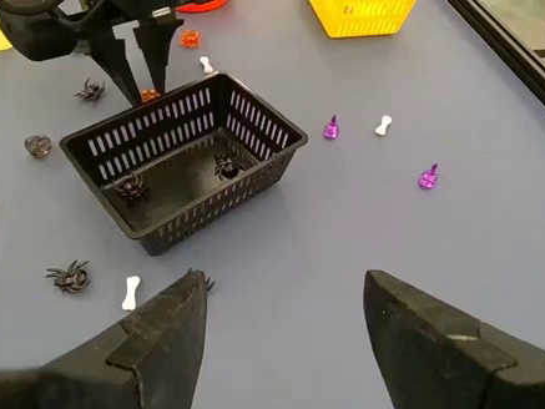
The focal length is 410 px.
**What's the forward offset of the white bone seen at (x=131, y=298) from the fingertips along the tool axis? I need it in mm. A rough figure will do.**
150 mm.

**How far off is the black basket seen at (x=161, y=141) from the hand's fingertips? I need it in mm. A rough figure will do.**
269 mm.

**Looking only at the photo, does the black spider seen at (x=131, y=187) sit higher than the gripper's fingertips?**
Yes.

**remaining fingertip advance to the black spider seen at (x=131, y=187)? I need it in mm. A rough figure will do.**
231 mm.

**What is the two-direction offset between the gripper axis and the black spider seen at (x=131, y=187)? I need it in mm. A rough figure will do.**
Left by 108 mm and down by 36 mm.

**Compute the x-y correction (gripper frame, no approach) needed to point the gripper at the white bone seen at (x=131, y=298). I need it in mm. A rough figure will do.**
Left by 92 mm and down by 92 mm.

